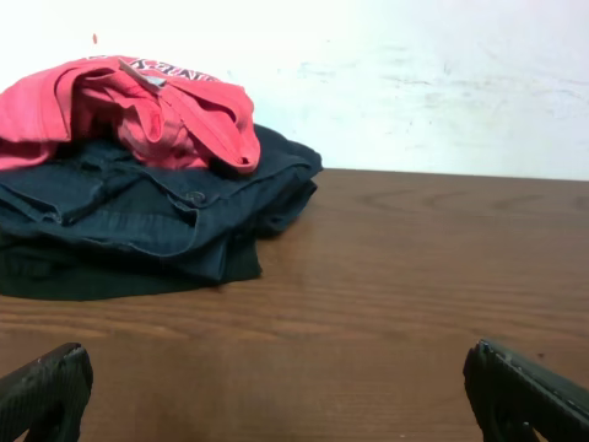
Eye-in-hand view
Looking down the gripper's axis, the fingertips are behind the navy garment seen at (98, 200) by 8.2 inches.
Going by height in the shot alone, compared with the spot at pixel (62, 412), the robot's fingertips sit higher.
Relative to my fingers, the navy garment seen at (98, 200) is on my left.
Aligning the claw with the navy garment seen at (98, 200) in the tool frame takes 5.4 inches to the left and 1.8 inches down.
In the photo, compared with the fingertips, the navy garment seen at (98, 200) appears higher.
